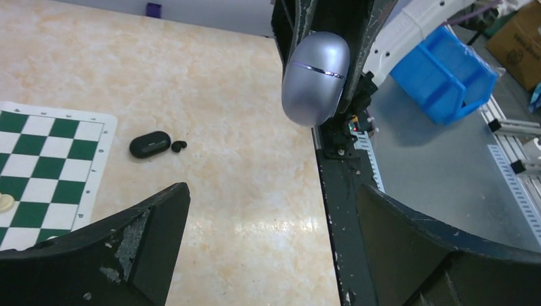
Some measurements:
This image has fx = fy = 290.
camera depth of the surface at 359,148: 61.7 centimetres
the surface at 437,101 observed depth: 69.0 centimetres
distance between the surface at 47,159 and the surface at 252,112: 35.4 centimetres
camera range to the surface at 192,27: 69.2 centimetres
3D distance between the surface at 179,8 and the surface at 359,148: 55.4 centimetres
